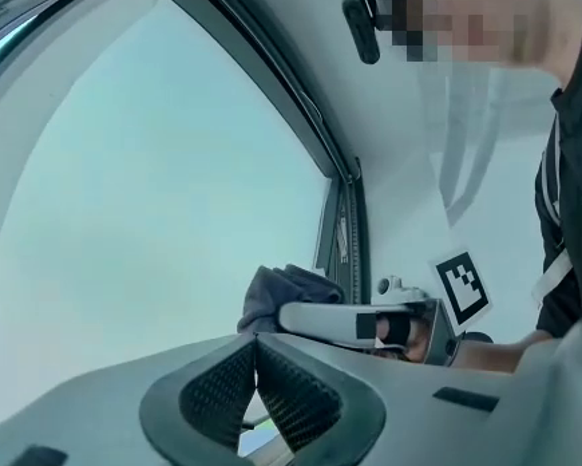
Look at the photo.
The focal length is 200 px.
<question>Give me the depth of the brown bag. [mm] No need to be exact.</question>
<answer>no brown bag in this image</answer>
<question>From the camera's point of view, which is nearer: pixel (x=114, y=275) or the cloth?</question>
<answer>cloth</answer>
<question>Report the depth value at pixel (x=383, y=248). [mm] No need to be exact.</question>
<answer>651</answer>
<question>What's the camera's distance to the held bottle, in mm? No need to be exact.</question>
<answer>held bottle not visible</answer>
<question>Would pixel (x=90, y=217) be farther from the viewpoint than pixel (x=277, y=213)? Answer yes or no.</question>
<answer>no</answer>
